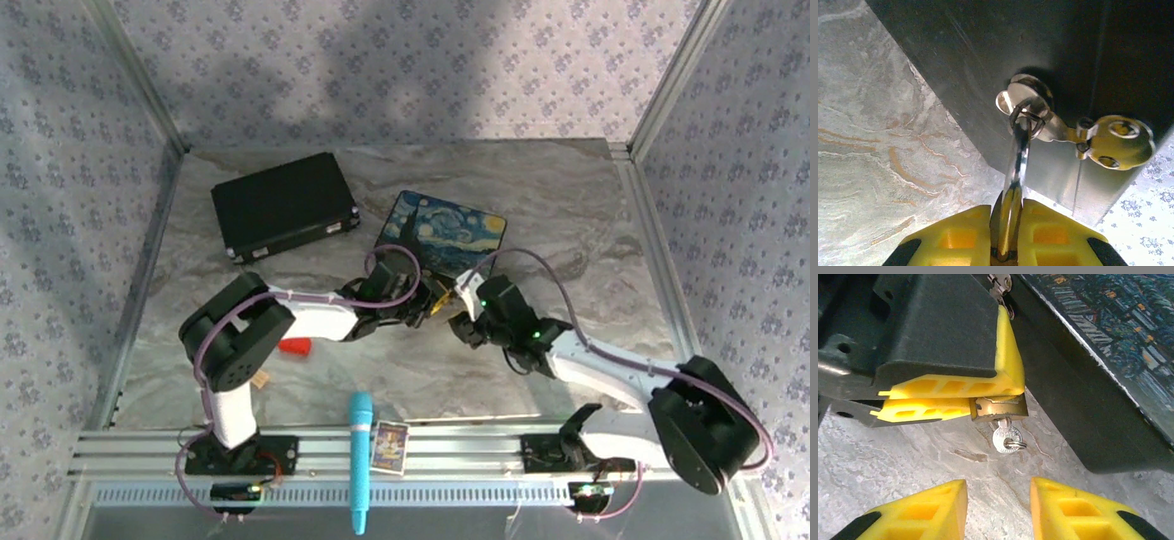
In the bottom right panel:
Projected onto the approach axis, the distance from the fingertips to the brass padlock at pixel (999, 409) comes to 0.9 inches.
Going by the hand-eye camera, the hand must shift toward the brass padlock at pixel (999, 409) up.
